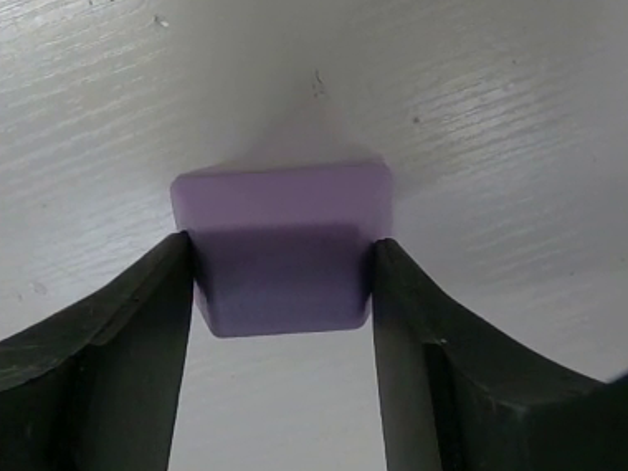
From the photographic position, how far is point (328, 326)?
148 mm

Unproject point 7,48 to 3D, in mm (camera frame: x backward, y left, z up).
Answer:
(-134, 66, 40)

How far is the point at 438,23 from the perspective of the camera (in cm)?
13.7

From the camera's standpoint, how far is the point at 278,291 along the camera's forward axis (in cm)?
14.3

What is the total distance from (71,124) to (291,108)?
0.050 meters

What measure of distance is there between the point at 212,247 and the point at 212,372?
0.060 m

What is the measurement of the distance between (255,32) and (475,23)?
0.048m

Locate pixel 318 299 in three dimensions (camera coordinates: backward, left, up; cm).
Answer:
(-14.4, -0.1, -1.4)

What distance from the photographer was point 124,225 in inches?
6.29

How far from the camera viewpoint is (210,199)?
0.471 feet

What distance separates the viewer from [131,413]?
99mm

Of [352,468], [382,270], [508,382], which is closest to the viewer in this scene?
[508,382]

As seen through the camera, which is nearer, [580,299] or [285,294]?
[285,294]

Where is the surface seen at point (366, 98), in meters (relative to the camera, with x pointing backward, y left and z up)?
(-0.145, -0.012, 0.031)

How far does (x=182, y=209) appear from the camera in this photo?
5.78 inches

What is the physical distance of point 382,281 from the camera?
0.413 feet

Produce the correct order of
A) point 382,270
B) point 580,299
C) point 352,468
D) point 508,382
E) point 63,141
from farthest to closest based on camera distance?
point 352,468
point 580,299
point 63,141
point 382,270
point 508,382

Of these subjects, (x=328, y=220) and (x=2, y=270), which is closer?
(x=328, y=220)

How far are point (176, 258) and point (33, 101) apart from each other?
50mm

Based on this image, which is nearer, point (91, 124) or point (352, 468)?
point (91, 124)

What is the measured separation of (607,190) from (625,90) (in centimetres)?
2.7

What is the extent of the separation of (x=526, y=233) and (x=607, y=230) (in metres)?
0.021

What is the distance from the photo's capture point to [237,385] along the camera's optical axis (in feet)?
0.626
